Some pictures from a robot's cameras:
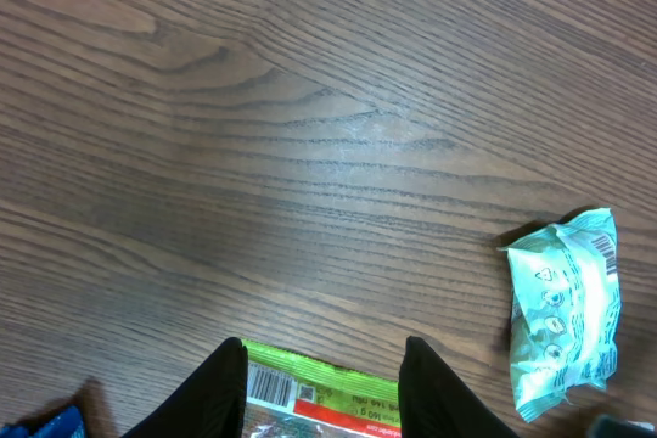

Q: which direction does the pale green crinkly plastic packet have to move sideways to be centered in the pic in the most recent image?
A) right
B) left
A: B)
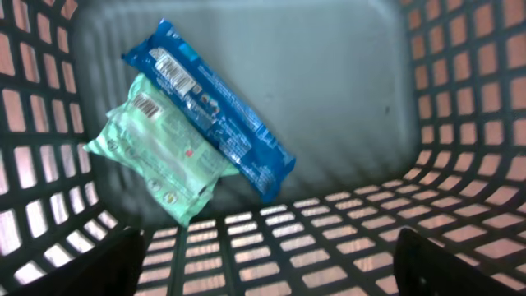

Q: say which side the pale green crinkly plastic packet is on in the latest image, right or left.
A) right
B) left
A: B)
